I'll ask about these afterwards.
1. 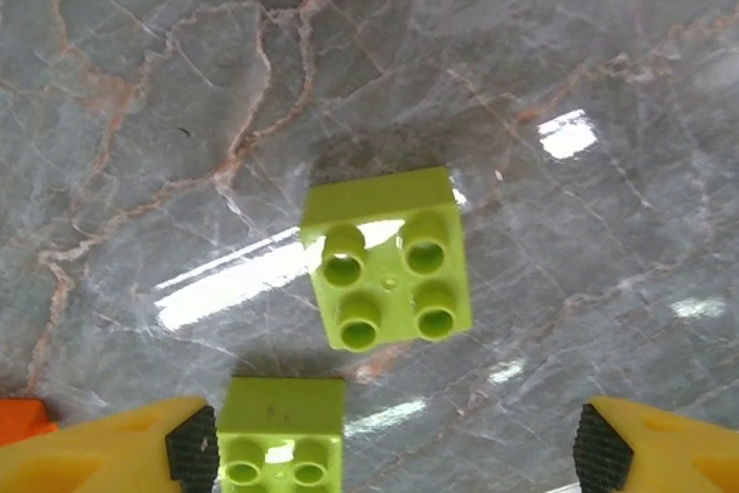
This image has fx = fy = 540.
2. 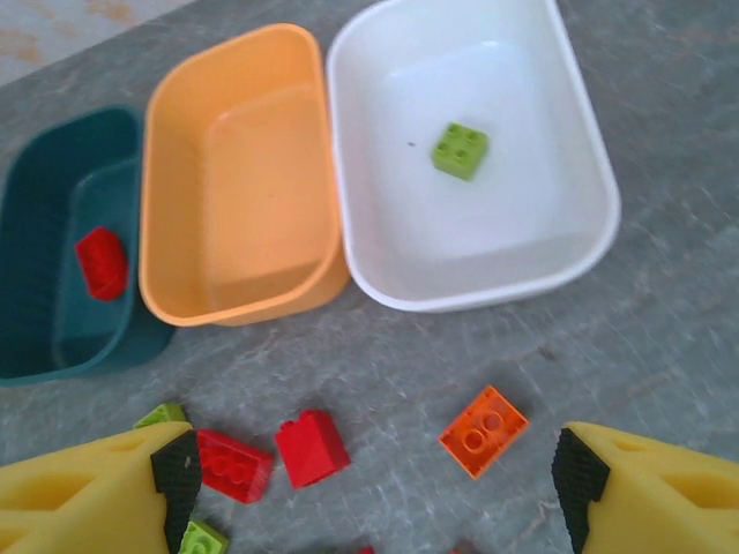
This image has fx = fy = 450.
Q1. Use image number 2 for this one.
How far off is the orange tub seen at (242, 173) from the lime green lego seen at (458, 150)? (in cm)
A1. About 20.4 cm.

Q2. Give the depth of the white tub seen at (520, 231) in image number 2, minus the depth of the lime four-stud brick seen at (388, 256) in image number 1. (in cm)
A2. 21.7 cm.

